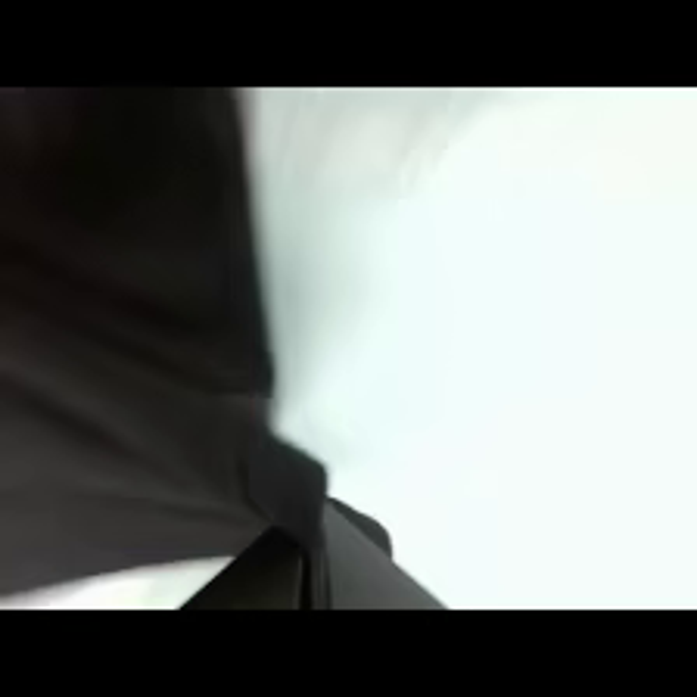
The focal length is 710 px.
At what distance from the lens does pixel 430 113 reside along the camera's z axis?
0.199 meters

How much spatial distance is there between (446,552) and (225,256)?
0.136 meters

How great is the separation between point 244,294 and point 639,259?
12.3cm

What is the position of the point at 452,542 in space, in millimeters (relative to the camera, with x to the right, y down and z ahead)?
(56, 58, 266)

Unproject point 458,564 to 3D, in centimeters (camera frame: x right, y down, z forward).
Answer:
(5.9, 6.7, 27.0)

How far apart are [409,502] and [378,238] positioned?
0.100 m

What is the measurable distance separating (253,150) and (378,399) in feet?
0.302

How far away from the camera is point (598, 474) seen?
9.07 inches

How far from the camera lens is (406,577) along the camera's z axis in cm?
14.6

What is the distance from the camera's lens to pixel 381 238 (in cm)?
22.0

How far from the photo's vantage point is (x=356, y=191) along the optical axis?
0.217m

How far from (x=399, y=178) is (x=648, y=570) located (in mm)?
155

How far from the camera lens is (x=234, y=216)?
0.232m

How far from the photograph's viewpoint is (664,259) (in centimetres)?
19.3

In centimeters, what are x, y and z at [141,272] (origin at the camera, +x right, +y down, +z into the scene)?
(-5.6, -4.0, 24.9)

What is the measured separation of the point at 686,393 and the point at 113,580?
0.835 feet

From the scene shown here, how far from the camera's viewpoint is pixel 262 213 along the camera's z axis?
22.9cm

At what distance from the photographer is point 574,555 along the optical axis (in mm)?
249
